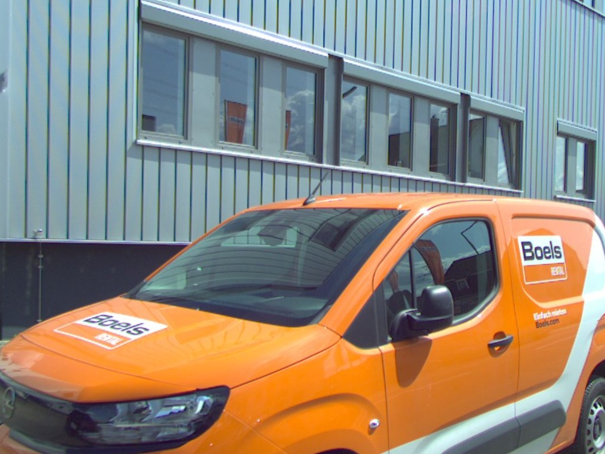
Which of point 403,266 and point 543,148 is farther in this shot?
point 543,148

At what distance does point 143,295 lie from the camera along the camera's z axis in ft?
11.3

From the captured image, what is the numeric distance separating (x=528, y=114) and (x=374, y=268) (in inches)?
517

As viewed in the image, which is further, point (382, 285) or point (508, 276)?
point (508, 276)

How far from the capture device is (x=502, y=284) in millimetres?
3351

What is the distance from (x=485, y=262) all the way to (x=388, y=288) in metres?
0.83

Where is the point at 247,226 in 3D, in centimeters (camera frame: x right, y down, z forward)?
(-36, 0, 400)

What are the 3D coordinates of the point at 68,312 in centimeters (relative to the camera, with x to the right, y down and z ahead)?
(-123, 43, 320)

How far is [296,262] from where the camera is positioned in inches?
179

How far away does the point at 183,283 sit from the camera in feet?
12.0

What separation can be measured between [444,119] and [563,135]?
5019mm

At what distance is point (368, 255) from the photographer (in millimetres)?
2790

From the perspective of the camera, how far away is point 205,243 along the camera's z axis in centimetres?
376

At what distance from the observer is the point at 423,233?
3.08 metres

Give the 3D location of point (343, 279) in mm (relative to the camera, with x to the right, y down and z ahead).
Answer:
(178, 225, 2757)

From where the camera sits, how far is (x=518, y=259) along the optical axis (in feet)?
11.5

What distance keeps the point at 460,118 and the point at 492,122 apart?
1261 mm

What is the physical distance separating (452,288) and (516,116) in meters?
12.7

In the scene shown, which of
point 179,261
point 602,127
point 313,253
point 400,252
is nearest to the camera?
point 400,252

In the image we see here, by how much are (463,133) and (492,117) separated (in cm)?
127

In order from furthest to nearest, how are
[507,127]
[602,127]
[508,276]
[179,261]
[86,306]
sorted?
[602,127] → [507,127] → [179,261] → [508,276] → [86,306]

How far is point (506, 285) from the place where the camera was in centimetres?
341

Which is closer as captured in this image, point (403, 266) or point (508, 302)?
point (403, 266)
